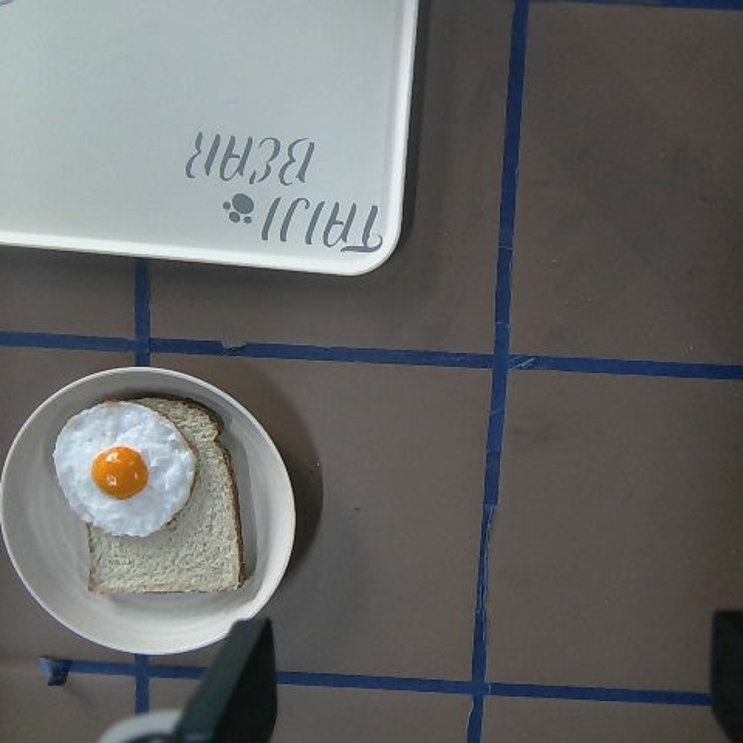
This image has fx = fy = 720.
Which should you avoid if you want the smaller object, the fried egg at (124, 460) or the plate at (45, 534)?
the plate
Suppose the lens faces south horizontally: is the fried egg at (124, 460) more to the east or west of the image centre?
east
